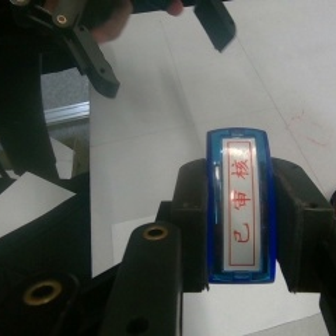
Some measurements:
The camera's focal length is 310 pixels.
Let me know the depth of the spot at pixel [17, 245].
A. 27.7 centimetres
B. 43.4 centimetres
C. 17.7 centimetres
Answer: A. 27.7 centimetres
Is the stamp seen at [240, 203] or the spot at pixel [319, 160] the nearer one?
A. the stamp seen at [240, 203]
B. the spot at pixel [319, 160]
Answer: A. the stamp seen at [240, 203]
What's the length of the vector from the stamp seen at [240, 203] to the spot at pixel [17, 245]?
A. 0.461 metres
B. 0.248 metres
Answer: B. 0.248 metres
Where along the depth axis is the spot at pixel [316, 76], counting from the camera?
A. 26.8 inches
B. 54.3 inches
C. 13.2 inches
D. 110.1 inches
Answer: C. 13.2 inches
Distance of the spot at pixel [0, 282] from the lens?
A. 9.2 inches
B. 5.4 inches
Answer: A. 9.2 inches
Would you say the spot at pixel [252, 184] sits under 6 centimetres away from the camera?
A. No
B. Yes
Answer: A. No
